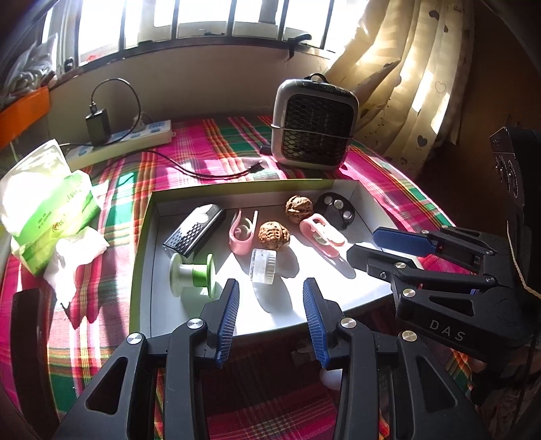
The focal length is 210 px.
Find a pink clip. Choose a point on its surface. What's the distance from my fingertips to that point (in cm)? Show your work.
Where the fingertips would meet: pixel (269, 284), depth ≈ 13.1 cm
Pink clip: pixel (322, 234), depth ≈ 19.1 cm
Ahead = object depth − fingertip depth = 19.1 − 13.1 = 6.0 cm
Right of the fingertips ≈ 4.9 cm
Down from the fingertips ≈ -3.1 cm
Distance = √(ahead² + right² + down²) = √(6.0² + 4.9² + (-3.1)²) = 8.3 cm
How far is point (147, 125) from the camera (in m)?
0.335
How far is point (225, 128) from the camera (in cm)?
39.7
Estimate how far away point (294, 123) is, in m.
0.249
